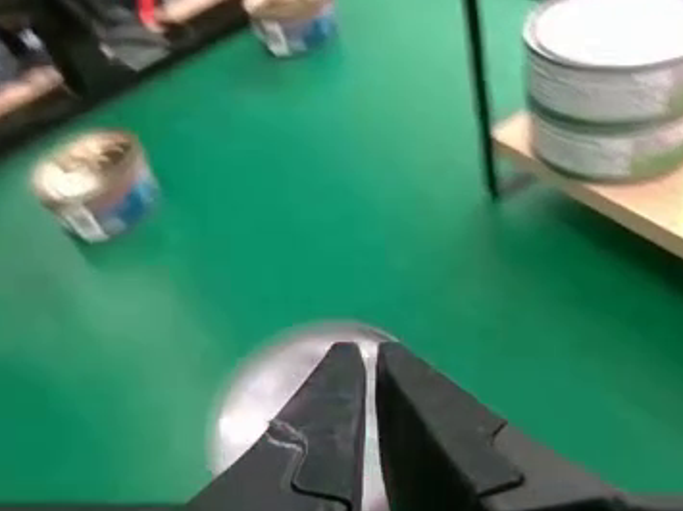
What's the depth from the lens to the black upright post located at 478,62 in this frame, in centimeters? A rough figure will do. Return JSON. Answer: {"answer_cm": 33}
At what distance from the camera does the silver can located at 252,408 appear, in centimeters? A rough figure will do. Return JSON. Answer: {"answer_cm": 25}
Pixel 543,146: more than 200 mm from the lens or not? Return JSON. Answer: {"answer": true}
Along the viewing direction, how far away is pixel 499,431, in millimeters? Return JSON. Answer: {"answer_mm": 74}
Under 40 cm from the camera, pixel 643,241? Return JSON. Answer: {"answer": true}
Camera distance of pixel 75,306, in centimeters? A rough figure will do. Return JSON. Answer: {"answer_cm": 42}
